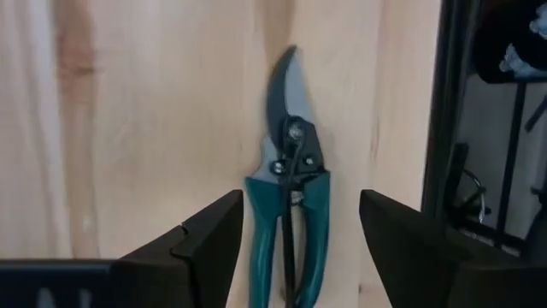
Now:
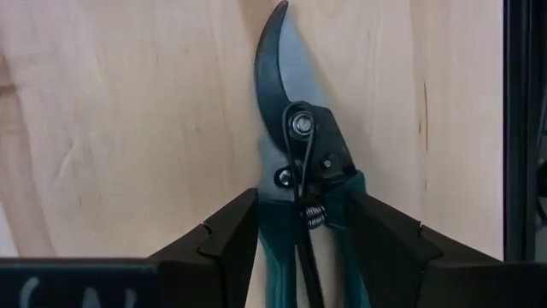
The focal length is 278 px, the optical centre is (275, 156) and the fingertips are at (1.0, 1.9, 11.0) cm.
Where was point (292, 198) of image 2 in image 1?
[281, 183]
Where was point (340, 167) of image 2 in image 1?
[316, 165]
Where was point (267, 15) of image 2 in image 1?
[281, 50]
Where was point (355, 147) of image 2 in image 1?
[327, 153]
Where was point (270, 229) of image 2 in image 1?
[262, 202]
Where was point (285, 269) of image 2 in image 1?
[270, 234]
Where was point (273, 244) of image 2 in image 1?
[263, 212]
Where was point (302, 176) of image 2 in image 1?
[290, 170]
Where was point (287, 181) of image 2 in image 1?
[279, 170]
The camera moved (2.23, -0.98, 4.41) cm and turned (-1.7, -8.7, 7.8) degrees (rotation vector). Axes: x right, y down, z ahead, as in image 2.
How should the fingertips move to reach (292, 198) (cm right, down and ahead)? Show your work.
Same point in image 1: (281, 183)
Lens distortion: small
Corrected for the turn = (281, 183) rotated by (1.7, 8.7, -7.8) degrees = (327, 171)
Parallax in x = 327 - 292 = 35 px
Pixels from centre = 327 - 275 = 52 px
Depth = (focal length * move right - pixels from centre * move ahead) / parallax = (278 * 2.23 - 52 * 4.41) / 35 = (619.94 - 229.32) / 35 = 390.62 / 35 = 11.2 cm
Right of the camera = (x - centre x) * depth / focal length = (292 - 275) * 11.2 / 278 = 0.7 cm
Down from the camera = (y - centre y) * depth / focal length = (198 - 156) * 11.2 / 278 = 1.7 cm
From the fingertips = (right, down, depth) - fingertips = (0.7, 1.7, 11.2) - (1.0, 1.9, 11.0) = (-0.3, -0.2, 0.2) cm
If I closed now, would that point be between the fingertips? yes
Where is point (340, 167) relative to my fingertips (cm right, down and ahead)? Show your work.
Same point in image 1: (316, 165)
Lens distortion: small
Corrected for the turn = (316, 165) rotated by (1.7, 8.7, -7.8) degrees = (361, 148)
Parallax in x = 361 - 340 = 21 px
Pixels from centre = 361 - 275 = 86 px
Depth = (focal length * move right - pixels from centre * move ahead) / parallax = (278 * 2.23 - 86 * 4.41) / 21 = (619.94 - 379.26) / 21 = 240.68 / 21 = 11.5 cm
Right of the camera = (x - centre x) * depth / focal length = (340 - 275) * 11.5 / 278 = 2.7 cm
Down from the camera = (y - centre y) * depth / focal length = (167 - 156) * 11.5 / 278 = 0.5 cm
From the fingertips = (right, down, depth) - fingertips = (2.7, 0.5, 11.5) - (1.0, 1.9, 11.0) = (1.7, -1.4, 0.5) cm
If I closed now, would that point be between the fingertips? maybe
